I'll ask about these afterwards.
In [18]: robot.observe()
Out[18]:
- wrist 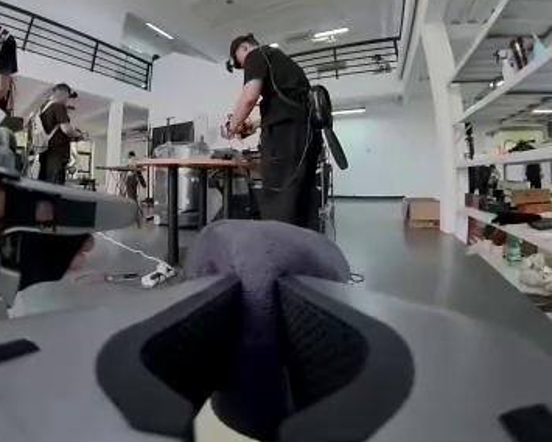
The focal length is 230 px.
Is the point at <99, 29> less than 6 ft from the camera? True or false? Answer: false
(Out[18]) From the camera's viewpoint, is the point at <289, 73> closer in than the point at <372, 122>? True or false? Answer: true
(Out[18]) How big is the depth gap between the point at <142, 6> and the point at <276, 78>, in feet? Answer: 8.5 ft.
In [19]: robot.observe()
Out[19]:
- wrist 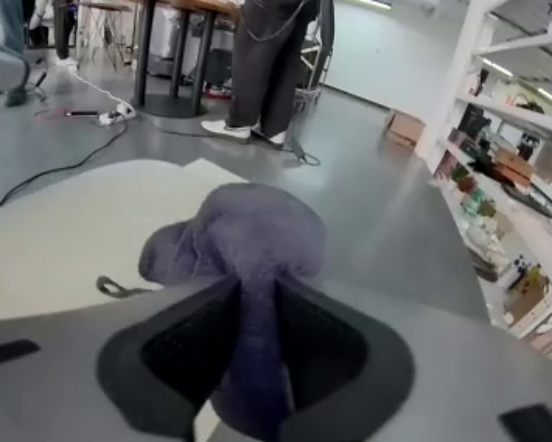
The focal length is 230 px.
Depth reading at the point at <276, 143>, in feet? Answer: Close to 4.7 ft.
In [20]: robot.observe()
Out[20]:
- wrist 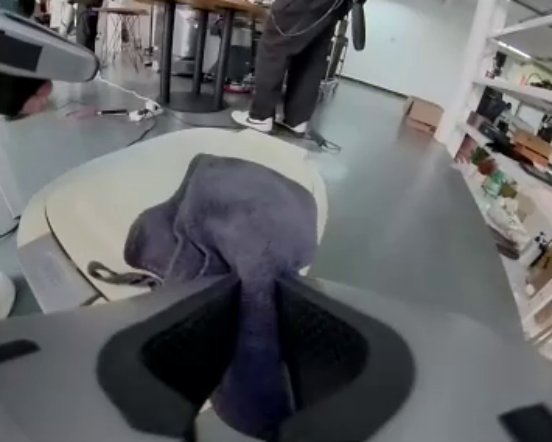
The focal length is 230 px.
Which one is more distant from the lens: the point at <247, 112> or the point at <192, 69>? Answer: The point at <192, 69> is further away.
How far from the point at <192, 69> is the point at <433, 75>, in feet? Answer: 16.4 ft or so.
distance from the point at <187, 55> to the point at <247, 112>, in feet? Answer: 4.7 ft
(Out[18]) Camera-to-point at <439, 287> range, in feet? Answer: About 4.1 ft.
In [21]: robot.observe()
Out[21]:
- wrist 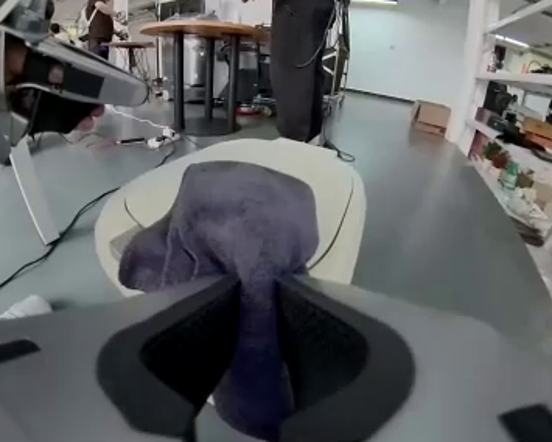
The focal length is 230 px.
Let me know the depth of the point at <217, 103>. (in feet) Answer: Estimated at 7.3 ft.
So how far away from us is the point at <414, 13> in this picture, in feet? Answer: Roughly 11.1 ft from the viewpoint.
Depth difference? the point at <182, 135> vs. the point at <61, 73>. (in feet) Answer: That's about 4.5 ft.
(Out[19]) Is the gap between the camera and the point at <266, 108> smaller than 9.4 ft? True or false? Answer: true
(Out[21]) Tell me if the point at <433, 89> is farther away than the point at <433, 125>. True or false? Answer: true
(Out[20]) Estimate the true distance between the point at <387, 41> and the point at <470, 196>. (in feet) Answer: About 15.7 ft.
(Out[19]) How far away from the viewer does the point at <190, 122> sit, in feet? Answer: About 4.4 ft from the camera.
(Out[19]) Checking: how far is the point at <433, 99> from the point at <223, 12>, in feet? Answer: Looks like 17.1 ft.
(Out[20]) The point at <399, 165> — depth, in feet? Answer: That's 4.6 ft.
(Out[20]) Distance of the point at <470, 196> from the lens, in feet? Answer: Approximately 4.1 ft.
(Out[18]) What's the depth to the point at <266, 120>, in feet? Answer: Somewhere near 4.2 ft.
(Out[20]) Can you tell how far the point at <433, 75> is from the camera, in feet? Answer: 13.0 ft, roughly.
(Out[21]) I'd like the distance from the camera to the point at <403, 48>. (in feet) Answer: Somewhere near 12.9 ft.
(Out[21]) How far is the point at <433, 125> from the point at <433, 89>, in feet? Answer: They're about 10.5 ft apart.
